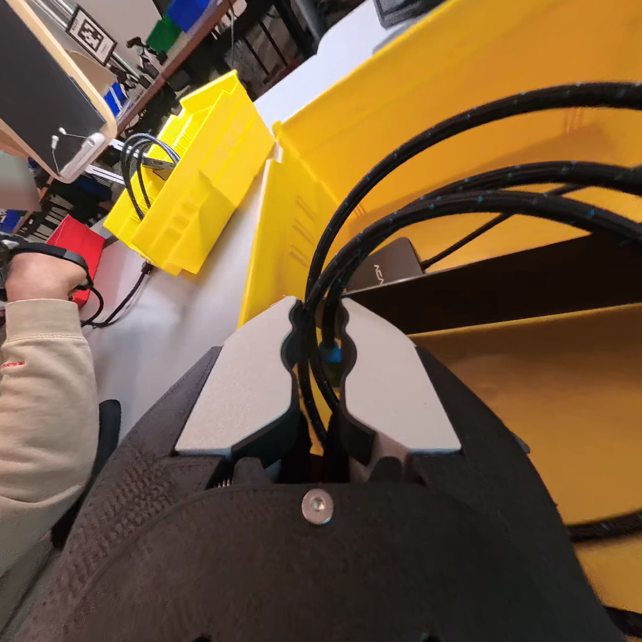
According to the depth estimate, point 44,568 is 38.8 cm from the camera.
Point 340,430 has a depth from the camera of 7.8 cm.
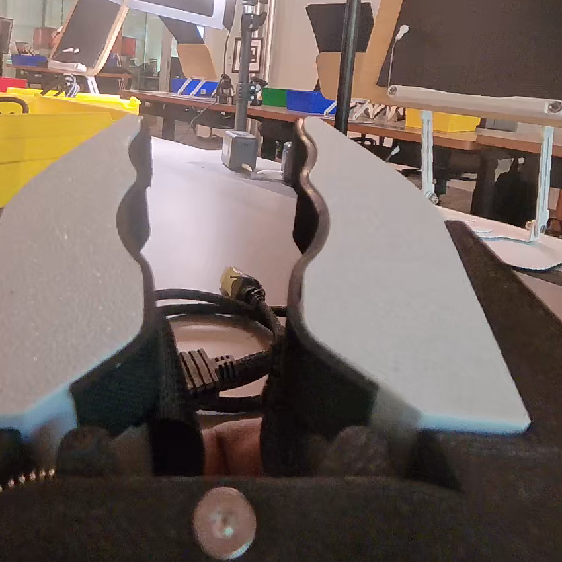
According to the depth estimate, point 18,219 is 8.8 cm from the camera.
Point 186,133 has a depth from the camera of 411.2 cm.
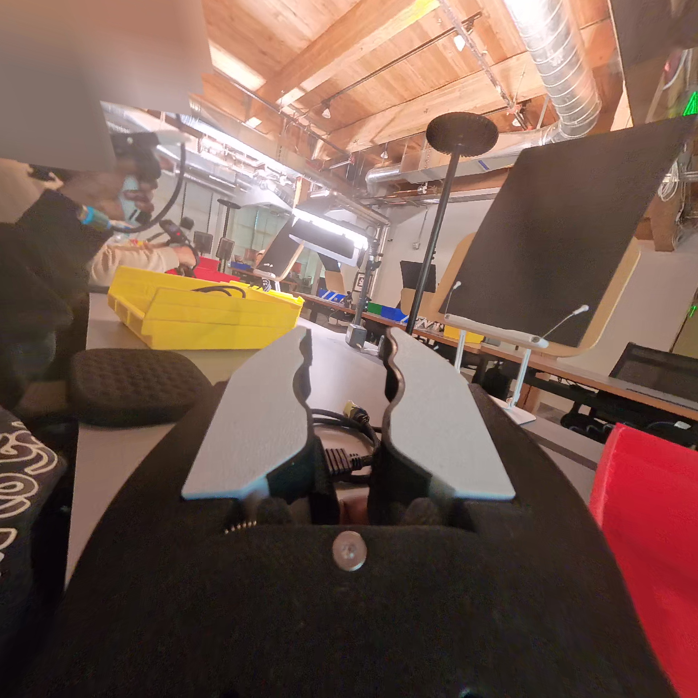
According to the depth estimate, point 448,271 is 72.0 cm from the camera.
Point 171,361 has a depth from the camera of 38.1 cm.
